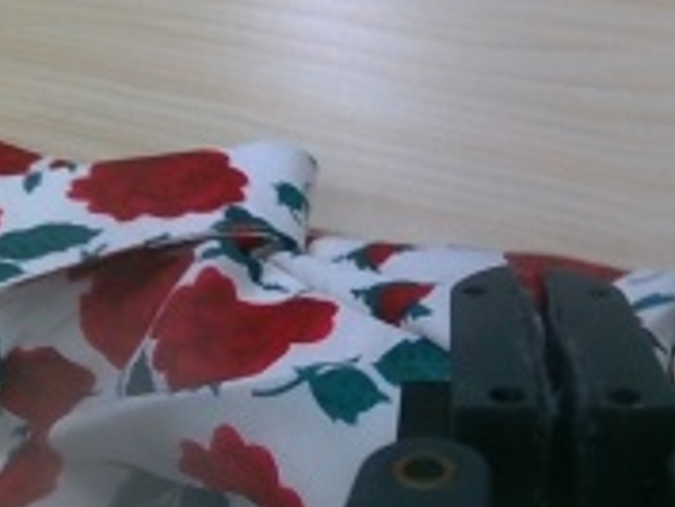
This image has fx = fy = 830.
What distance separates the surface at (634, 505) from the camera?
A. 32.8 centimetres B. 69.1 centimetres C. 7.4 centimetres D. 15.5 centimetres
Answer: C
Of the surface at (379, 116) and the surface at (78, 497), which is a longer way from the camera?
A. the surface at (78, 497) B. the surface at (379, 116)
Answer: B
So how far is the surface at (379, 116) from the surface at (78, 497)?
A. 9.9 centimetres B. 21.1 centimetres C. 6.8 centimetres D. 14.5 centimetres
Answer: D
Tell me the distance between the surface at (634, 505) and the surface at (165, 264).
A. 7.9 centimetres B. 4.3 centimetres C. 14.4 centimetres
Answer: C
Find the depth of the surface at (17, 436).
A. 21.7 centimetres B. 70.7 centimetres C. 47.7 centimetres D. 32.2 centimetres
Answer: A
